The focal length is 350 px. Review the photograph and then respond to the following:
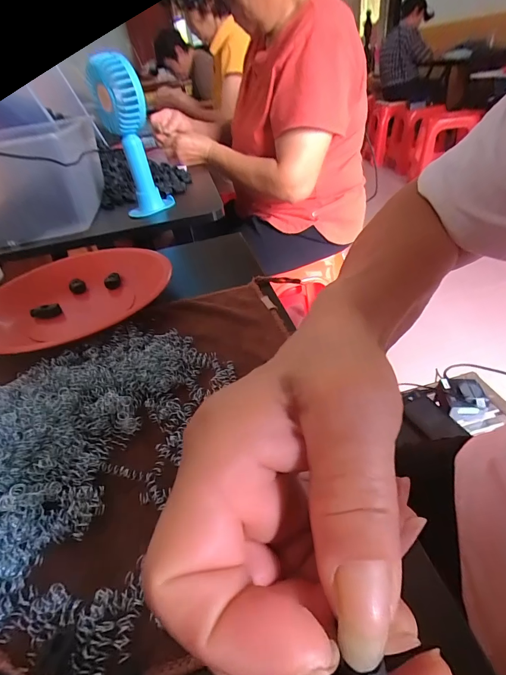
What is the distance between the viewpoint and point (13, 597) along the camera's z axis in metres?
0.159

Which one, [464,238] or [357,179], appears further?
[357,179]

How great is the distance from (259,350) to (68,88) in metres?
1.000

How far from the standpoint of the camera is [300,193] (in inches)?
30.59

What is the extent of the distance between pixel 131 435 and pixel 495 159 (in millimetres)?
296

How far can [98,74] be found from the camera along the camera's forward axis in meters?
0.510

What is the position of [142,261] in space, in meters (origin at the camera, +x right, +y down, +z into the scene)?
(-0.127, -0.087, 0.403)

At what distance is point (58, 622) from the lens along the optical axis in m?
0.149

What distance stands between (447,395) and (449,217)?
0.551 meters

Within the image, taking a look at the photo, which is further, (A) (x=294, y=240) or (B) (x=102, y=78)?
(A) (x=294, y=240)

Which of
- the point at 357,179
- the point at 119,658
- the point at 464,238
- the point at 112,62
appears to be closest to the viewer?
the point at 119,658

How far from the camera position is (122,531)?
0.590 ft

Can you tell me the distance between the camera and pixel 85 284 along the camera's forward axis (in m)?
0.402

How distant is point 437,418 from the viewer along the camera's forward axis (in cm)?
68.4

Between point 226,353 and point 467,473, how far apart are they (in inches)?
10.05

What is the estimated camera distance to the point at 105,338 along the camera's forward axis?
0.299m

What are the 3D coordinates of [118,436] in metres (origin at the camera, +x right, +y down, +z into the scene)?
(-0.086, 0.063, 0.223)

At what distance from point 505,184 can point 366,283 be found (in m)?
0.126

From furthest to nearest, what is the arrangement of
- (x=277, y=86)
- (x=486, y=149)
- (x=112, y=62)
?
(x=277, y=86), (x=112, y=62), (x=486, y=149)

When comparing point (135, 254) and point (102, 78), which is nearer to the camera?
point (135, 254)

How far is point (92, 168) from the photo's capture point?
2.212 feet

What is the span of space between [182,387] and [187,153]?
773 mm

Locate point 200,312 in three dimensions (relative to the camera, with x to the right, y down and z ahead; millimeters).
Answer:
(-50, -24, 330)
